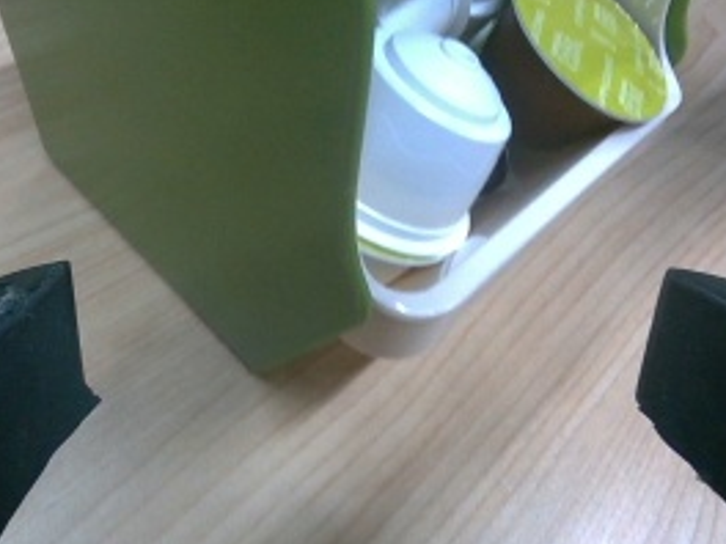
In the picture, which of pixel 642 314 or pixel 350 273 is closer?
pixel 350 273

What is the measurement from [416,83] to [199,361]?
10.0 cm

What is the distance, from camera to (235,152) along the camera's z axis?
111 millimetres

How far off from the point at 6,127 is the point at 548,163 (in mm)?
194

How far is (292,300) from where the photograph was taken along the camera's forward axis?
5.02 inches

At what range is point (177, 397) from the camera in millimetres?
164

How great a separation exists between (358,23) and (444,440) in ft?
0.414

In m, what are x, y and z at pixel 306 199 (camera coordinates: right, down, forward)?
(-0.010, -0.013, 0.103)

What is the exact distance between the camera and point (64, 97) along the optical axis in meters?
0.162

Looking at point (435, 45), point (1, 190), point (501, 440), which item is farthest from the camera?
point (1, 190)

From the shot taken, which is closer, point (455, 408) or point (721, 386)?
point (721, 386)

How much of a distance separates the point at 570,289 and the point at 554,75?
8.6 cm

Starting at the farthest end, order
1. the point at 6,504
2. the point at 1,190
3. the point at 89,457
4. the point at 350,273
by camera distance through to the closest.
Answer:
the point at 1,190 → the point at 89,457 → the point at 350,273 → the point at 6,504

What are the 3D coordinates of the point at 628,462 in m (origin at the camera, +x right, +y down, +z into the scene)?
(0.074, 0.054, 0.176)

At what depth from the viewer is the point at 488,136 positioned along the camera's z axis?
12.7 centimetres

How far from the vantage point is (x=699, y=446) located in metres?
0.079

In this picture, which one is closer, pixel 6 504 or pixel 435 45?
pixel 6 504

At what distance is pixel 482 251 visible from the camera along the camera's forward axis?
13.1 centimetres

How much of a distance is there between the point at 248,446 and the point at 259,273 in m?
0.055

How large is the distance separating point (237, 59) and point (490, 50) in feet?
0.300

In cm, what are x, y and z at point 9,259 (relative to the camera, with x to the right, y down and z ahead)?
(-11.3, -0.4, 18.1)

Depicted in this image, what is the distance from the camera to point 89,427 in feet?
0.505

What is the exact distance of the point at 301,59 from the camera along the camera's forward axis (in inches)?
3.34
